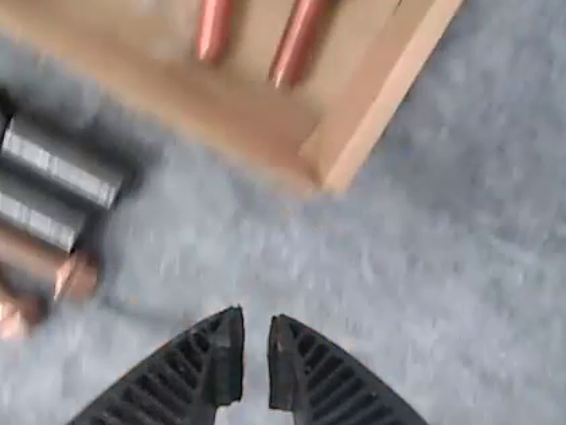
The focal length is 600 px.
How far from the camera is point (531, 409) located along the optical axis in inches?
8.07

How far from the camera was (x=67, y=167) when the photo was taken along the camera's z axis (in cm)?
19.1

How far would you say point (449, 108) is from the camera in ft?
0.60

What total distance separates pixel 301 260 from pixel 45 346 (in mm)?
87

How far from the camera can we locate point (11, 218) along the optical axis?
0.19 metres

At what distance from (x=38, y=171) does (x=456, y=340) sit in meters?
0.14

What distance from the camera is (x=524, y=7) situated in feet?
0.58

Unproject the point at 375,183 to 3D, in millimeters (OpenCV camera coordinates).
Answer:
(29, -9, 189)

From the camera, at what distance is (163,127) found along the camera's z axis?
190 millimetres

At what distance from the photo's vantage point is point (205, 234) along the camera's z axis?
0.19 meters

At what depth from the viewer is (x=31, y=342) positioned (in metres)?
0.20

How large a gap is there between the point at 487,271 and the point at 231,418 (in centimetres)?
9.8

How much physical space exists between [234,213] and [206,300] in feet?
0.10

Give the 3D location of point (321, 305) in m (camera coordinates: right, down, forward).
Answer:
(0.013, 0.031, 0.196)

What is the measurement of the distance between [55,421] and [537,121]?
0.593 ft

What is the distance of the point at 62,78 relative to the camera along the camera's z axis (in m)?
0.19

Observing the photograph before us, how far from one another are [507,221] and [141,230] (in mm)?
117

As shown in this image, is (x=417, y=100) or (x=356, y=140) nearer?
(x=356, y=140)

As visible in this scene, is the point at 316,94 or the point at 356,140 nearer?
the point at 356,140

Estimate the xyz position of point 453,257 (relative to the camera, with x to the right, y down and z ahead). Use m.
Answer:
(0.055, 0.015, 0.195)

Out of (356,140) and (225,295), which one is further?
(225,295)
